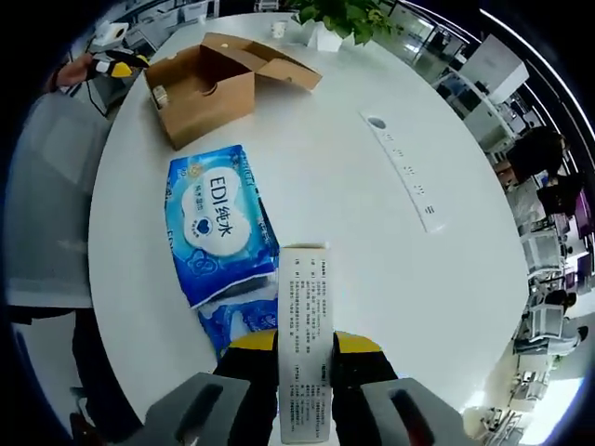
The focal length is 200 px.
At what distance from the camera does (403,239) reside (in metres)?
0.277

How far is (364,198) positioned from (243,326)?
9.33 inches

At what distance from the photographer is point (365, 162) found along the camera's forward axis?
0.305 meters

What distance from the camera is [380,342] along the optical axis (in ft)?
0.745

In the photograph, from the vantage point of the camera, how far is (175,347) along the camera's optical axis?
0.576ft

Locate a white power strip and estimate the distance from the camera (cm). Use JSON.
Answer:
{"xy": [405, 172], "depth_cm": 32.0}

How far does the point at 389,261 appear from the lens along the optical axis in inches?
10.29

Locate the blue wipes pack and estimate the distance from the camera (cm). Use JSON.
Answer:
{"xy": [218, 231], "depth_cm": 19.0}

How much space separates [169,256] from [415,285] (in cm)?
34.5

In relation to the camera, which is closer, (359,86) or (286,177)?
(286,177)

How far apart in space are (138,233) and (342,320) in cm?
30.0

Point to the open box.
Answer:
(209, 84)

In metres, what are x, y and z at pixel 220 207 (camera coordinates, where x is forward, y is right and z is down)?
(0.198, -0.092, -0.035)

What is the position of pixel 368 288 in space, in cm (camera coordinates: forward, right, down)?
(24.5, 8.3, 6.5)

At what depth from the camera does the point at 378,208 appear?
28.3cm

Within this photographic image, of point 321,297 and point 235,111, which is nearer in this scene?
point 321,297

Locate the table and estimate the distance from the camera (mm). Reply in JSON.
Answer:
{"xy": [372, 279], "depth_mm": 250}

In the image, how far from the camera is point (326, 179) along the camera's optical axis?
278 millimetres

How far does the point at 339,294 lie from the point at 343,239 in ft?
0.236

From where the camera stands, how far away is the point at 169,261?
204mm
